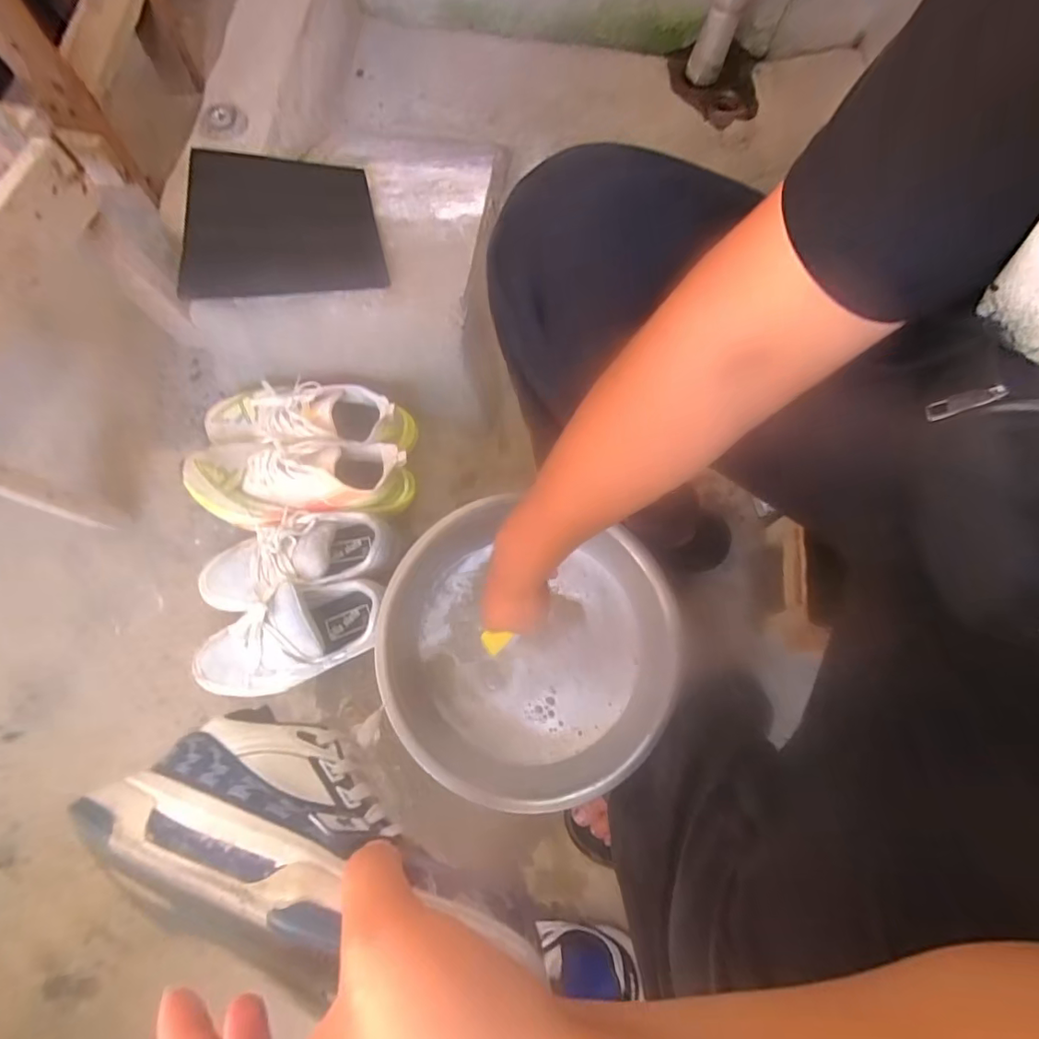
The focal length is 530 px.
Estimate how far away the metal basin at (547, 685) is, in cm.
67.8
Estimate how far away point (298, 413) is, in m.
0.709
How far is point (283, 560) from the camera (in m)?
0.655
